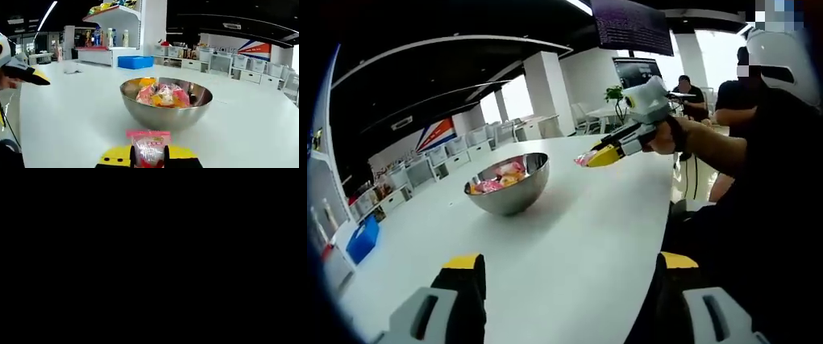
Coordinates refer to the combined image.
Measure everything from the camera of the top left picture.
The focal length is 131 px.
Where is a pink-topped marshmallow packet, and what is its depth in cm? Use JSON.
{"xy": [149, 145], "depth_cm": 10.4}
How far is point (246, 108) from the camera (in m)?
0.375
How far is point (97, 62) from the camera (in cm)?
119.8
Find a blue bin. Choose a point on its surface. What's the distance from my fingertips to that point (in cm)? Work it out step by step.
Where the fingertips would meet: at (156, 135), depth ≈ 12.8 cm
Blue bin: at (135, 61), depth ≈ 98.6 cm
Forward = object depth - fingertip depth = 98.6 - 12.8 = 85.8 cm
Right of the fingertips ≈ -9.1 cm
Down from the fingertips ≈ -21.3 cm
Straight-line distance = sqrt(forward^2 + right^2 + down^2) = sqrt(85.8^2 + (-9.1)^2 + (-21.3)^2) = 88.9 cm
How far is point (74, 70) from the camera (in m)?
0.809
